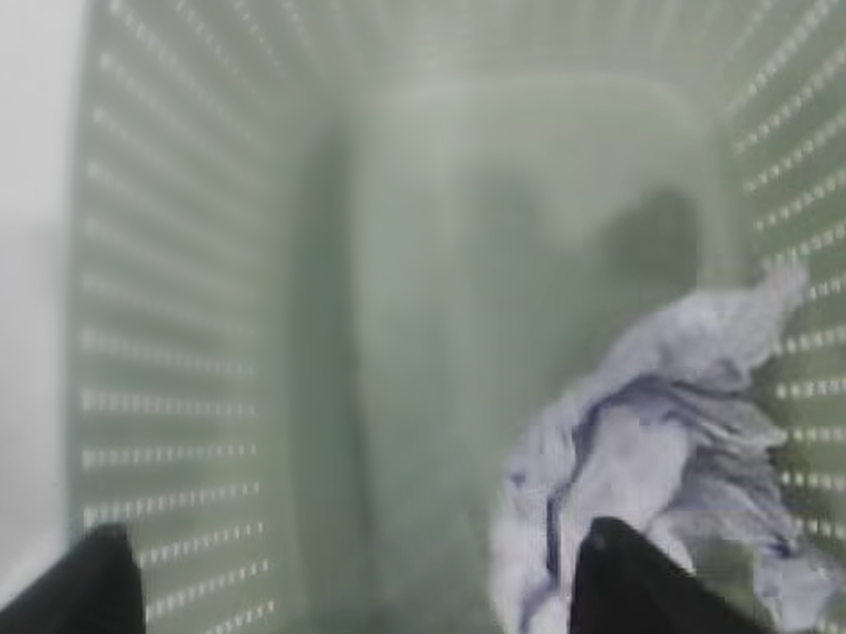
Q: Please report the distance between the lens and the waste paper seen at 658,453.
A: That's 204 mm.
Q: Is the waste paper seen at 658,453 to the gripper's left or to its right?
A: I'd say right.
